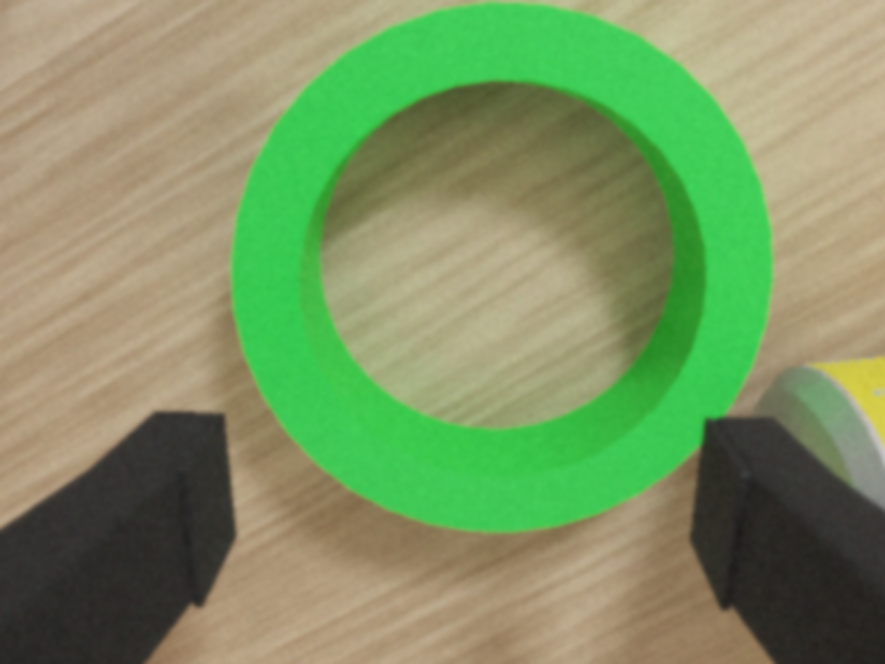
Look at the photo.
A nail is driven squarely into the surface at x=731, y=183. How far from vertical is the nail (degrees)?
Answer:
0
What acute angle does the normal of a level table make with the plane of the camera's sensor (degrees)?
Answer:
73
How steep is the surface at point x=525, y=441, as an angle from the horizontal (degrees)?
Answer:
90
